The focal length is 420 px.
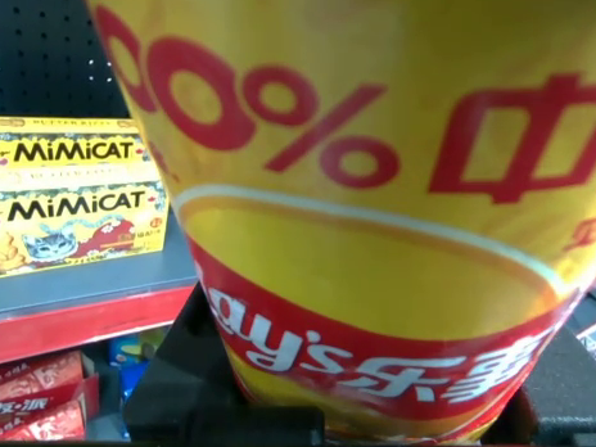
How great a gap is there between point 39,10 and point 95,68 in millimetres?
82

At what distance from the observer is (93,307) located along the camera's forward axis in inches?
16.95

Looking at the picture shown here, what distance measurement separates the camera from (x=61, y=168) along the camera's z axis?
40.9 centimetres

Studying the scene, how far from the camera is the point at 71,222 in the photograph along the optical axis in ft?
1.39

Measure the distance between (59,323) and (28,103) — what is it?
0.30 m

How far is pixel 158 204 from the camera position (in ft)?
1.52

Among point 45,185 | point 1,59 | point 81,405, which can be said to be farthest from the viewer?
point 81,405

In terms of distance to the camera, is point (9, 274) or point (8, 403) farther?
point (8, 403)

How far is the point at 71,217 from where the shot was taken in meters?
0.42

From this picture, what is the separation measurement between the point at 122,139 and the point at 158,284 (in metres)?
0.17

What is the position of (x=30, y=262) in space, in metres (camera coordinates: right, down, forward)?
(-0.261, 0.038, 0.430)

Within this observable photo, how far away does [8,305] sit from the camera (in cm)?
40.7

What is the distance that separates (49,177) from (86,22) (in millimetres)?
241

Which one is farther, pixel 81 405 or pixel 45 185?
pixel 81 405

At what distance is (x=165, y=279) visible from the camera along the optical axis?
0.47m

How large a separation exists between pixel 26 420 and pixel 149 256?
339 millimetres

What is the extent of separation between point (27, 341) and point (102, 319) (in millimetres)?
63

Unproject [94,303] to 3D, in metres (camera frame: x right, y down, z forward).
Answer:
(-0.201, 0.079, 0.432)

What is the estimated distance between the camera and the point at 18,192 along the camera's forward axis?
0.38 m

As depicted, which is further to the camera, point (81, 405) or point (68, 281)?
point (81, 405)

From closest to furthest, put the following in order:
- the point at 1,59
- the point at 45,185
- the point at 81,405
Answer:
the point at 45,185 → the point at 1,59 → the point at 81,405

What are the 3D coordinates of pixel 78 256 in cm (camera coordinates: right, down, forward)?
(-22.6, 3.4, 45.3)

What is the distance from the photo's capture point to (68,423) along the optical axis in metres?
0.62
